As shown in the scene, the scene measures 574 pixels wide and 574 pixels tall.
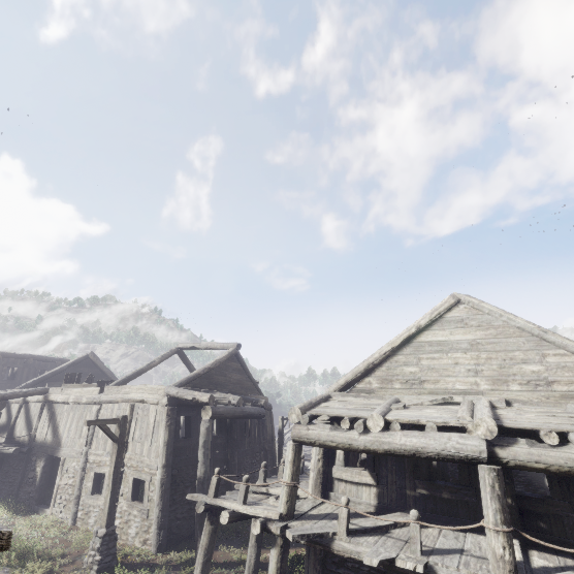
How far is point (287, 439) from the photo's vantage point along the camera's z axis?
143 ft

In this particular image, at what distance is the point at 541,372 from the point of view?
8.74 metres

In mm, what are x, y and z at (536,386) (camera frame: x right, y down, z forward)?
(6360, 2616, 8696)

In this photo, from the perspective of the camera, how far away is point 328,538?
7.31 m

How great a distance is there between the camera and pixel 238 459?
56.9ft

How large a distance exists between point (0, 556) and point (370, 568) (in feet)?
37.6

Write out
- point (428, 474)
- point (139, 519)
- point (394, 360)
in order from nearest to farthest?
point (428, 474), point (394, 360), point (139, 519)

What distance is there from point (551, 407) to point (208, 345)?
1612 centimetres

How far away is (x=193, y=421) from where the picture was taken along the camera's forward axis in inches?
584

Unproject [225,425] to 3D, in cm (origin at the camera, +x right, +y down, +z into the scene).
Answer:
(-328, 744, 1700)

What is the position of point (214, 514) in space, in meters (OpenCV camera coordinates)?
(-2.08, 6.50, 9.00)

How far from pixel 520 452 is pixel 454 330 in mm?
4022

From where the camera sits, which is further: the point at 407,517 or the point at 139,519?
the point at 139,519

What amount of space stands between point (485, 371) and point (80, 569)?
1417cm

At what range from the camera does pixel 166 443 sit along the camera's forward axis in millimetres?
13007

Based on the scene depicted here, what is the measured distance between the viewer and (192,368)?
22.0m

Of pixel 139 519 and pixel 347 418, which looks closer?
pixel 347 418

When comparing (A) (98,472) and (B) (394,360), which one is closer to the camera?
(B) (394,360)

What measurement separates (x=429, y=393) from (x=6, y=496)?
2117 cm

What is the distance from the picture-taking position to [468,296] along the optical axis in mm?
10157

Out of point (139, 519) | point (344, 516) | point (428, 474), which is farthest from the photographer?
point (139, 519)

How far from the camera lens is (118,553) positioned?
1130 centimetres

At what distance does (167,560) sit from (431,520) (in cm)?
914
